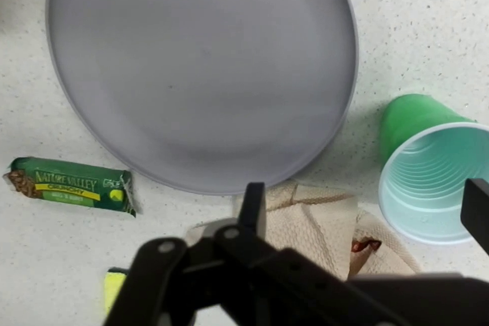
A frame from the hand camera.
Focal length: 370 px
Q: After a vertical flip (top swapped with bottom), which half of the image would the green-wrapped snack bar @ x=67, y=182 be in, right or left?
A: left
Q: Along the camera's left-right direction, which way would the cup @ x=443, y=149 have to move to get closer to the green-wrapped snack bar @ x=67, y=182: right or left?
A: left
